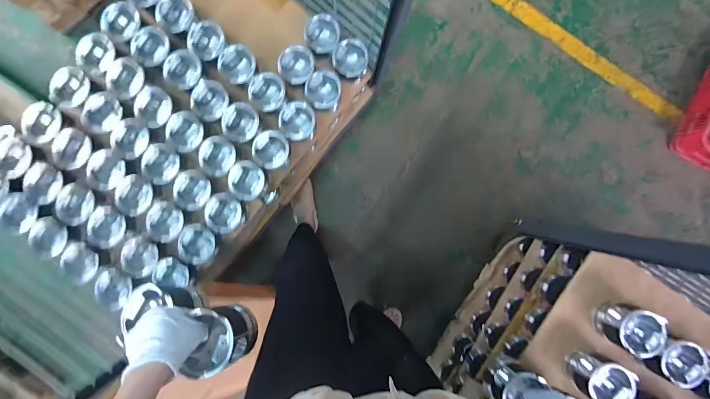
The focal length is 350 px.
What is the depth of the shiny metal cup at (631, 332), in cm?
78.2
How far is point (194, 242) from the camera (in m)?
0.926
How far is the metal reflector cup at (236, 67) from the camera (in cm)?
95.8
